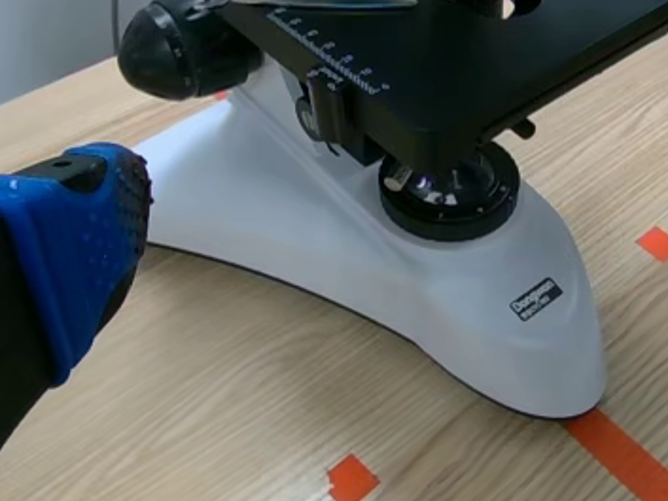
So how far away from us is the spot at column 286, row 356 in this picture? About 15.1 in.
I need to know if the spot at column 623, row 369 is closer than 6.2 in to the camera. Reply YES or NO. NO.
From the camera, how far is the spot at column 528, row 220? About 13.3 in.
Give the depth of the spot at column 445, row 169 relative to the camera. About 8.6 in.
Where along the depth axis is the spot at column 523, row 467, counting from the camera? About 13.1 in.
